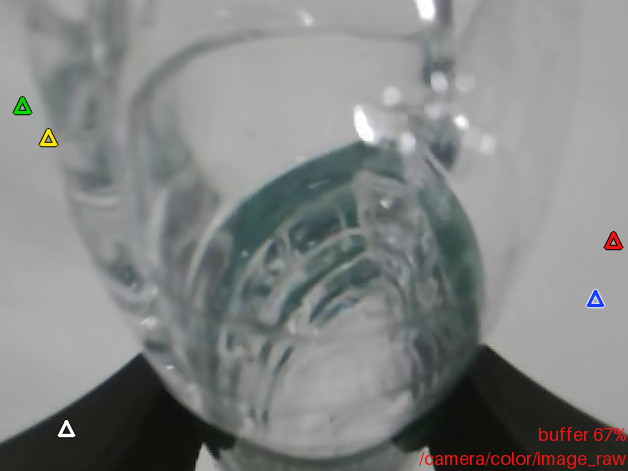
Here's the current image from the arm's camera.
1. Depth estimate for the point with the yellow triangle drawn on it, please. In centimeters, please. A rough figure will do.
about 23 centimeters
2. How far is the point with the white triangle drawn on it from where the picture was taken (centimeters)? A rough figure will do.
about 7 centimeters
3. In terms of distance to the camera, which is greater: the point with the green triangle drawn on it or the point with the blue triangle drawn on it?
the point with the blue triangle drawn on it
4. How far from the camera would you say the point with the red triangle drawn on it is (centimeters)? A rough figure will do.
about 30 centimeters
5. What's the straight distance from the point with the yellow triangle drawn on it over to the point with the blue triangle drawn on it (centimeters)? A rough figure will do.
about 33 centimeters
